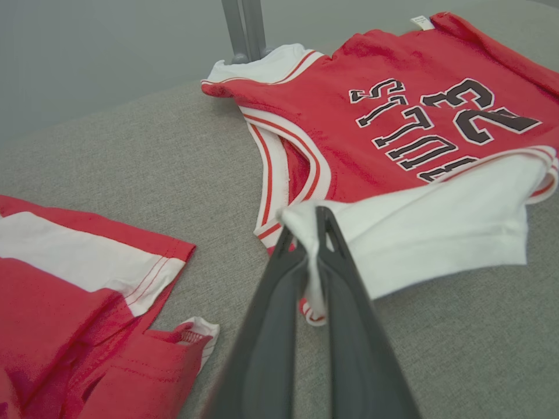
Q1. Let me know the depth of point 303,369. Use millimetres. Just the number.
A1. 172

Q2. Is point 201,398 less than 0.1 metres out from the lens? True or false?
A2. false

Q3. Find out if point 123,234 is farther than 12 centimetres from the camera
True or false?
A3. true

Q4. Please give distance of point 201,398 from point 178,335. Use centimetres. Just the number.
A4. 4.4

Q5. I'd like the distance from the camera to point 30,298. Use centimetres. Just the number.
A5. 18.6

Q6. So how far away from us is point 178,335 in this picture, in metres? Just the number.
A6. 0.158

